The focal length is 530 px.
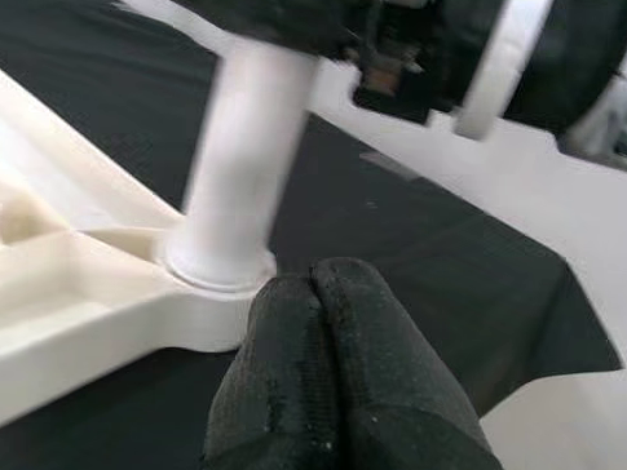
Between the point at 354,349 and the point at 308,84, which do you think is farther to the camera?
the point at 308,84

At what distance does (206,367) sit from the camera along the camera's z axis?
0.769 ft

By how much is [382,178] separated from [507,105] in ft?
1.029

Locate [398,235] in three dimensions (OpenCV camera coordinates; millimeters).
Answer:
(64, 1, 402)

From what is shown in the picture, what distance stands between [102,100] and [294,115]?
0.979ft

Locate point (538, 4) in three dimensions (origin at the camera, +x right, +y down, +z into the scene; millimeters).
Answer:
(59, -61, 141)

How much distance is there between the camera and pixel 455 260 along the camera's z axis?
39.7 cm

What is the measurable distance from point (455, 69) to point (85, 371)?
0.571 ft

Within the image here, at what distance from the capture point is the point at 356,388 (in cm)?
6.3

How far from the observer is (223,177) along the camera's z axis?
20.9 centimetres

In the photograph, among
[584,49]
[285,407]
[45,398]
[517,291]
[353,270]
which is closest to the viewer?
[285,407]

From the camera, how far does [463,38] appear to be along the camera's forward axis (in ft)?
0.485

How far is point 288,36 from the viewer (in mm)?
167

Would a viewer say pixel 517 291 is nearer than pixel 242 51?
No

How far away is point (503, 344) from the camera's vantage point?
35.2 cm

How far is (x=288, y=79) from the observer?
188mm

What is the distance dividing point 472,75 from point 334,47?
43 millimetres

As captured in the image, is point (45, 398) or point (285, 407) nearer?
point (285, 407)

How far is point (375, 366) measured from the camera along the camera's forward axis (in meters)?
0.065

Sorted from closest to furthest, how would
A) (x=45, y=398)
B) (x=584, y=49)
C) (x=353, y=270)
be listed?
(x=353, y=270), (x=584, y=49), (x=45, y=398)

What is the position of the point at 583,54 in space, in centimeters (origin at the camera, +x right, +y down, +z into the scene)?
(7.5, -5.0, 14.9)

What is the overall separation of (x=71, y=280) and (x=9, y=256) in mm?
28

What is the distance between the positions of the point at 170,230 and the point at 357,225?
18.8cm
